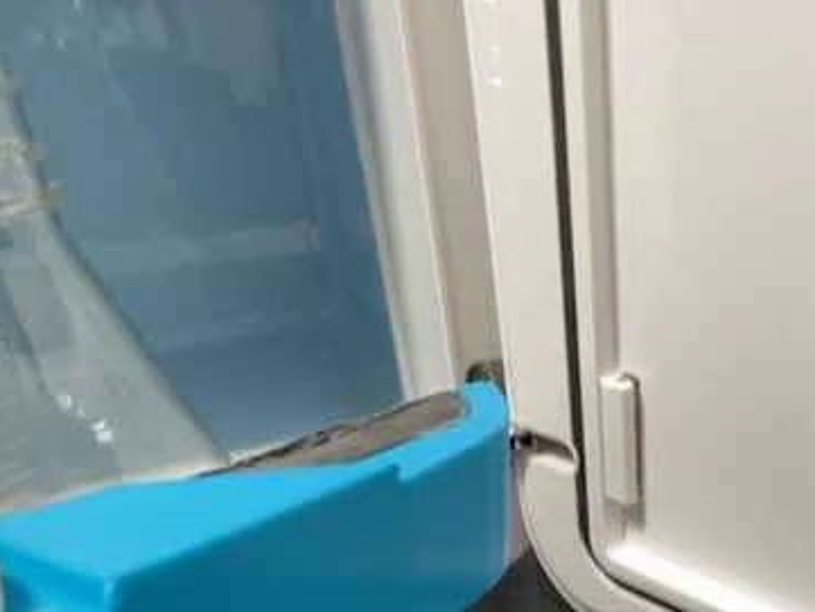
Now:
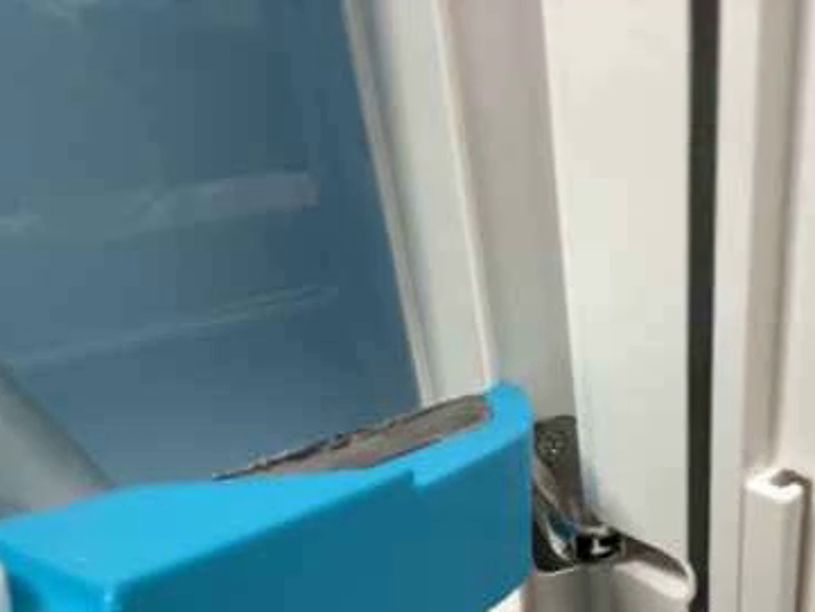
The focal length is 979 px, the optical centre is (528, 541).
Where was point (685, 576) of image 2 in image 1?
[572, 457]
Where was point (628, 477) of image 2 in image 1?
[535, 391]
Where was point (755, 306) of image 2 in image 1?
[596, 267]
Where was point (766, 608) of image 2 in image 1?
[618, 466]
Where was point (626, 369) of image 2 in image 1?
[529, 316]
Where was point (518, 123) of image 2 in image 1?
[460, 164]
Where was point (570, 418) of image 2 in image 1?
[498, 359]
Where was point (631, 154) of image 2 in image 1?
[525, 180]
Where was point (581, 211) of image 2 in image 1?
[499, 217]
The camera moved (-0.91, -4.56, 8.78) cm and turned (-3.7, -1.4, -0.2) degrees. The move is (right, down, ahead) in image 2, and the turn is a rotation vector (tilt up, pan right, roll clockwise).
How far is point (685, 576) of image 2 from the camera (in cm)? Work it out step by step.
Match in image 1: (572, 457)
Lens distortion: small
Corrected for the turn = (572, 457) rotated by (3.7, 1.4, 0.2) degrees = (597, 393)
Disparity in y = 393 − 576 = -183 px
Pixels from centre = 393 − 541 = -148 px
Depth = (focal length × move down − pixels from centre × move ahead) / disparity = (979 × (-4.56) − (-148) × 8.78) / (-183) = (-4464.24 − (-1299.44)) / (-183) = -3164.8 / (-183) = 17.3 cm
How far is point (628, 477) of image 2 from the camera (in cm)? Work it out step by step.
Match in image 1: (535, 391)
Lens distortion: small
Corrected for the turn = (535, 391) rotated by (3.7, 1.4, 0.2) degrees = (560, 326)
Disparity in y = 326 − 477 = -151 px
Pixels from centre = 326 − 541 = -215 px
Depth = (focal length × move down − pixels from centre × move ahead) / disparity = (979 × (-4.56) − (-215) × 8.78) / (-151) = (-4464.24 − (-1887.7)) / (-151) = -2576.54 / (-151) = 17.1 cm
